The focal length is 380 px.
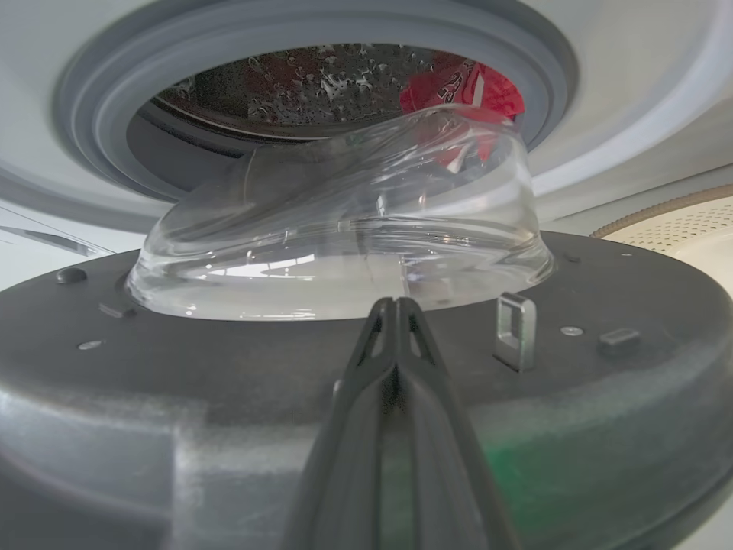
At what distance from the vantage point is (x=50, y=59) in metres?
0.172

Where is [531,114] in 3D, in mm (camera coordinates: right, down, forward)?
(100, -97, 231)

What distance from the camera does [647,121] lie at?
23.6 centimetres

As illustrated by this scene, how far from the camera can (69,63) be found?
175 mm

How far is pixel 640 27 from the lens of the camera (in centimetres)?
15.8

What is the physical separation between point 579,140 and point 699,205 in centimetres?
15.2

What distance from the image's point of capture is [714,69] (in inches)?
6.95

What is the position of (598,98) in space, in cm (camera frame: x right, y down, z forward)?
(13.4, -10.2, 21.7)

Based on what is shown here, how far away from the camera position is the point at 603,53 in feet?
0.579

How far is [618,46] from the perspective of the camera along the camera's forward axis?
6.74 inches

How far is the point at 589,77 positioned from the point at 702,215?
0.762 feet

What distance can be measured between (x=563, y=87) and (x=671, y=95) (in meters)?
0.065

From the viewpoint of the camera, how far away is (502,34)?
0.535 ft

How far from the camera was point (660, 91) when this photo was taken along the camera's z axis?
0.668ft

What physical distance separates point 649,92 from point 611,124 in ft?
0.142

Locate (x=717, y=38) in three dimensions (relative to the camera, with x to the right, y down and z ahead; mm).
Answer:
(152, -103, 157)

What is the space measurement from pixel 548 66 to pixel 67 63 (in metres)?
0.223
